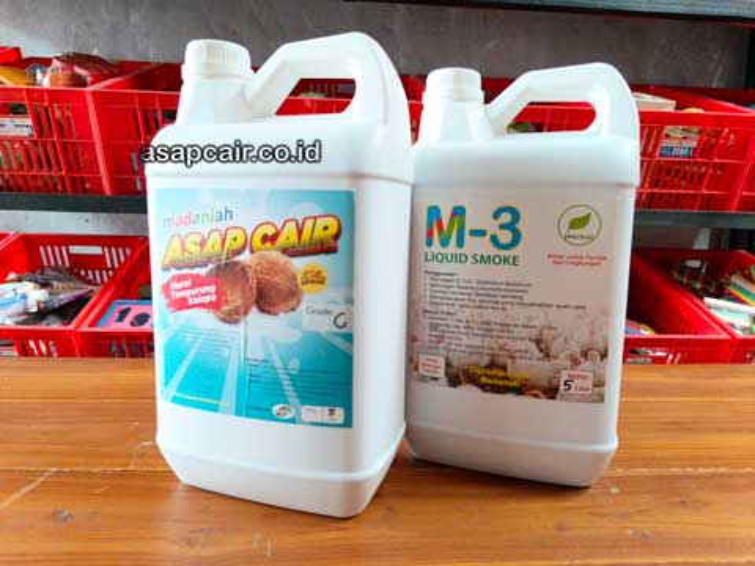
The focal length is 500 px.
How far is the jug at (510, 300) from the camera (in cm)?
43.3
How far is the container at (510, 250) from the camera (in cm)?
43.3
